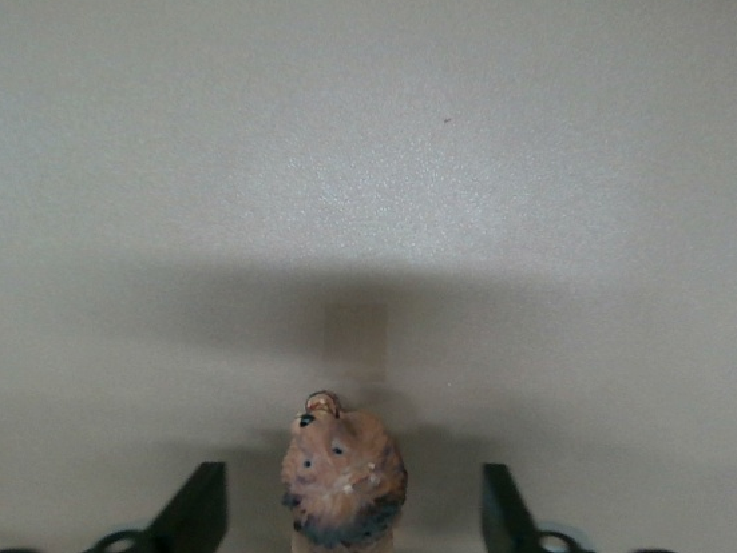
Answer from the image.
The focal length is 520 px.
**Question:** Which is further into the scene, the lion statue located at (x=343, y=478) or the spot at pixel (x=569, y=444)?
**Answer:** the spot at pixel (x=569, y=444)

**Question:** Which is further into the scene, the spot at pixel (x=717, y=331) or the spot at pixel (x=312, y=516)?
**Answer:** the spot at pixel (x=717, y=331)

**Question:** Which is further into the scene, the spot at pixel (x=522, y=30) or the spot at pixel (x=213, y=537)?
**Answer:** the spot at pixel (x=522, y=30)

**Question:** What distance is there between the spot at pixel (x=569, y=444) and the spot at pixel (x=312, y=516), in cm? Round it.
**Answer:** 11 cm

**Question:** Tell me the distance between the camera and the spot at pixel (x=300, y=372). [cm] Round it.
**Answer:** 19 cm

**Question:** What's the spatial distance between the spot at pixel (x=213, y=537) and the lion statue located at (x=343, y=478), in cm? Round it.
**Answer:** 5 cm

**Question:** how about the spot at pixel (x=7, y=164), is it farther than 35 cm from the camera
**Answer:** nope

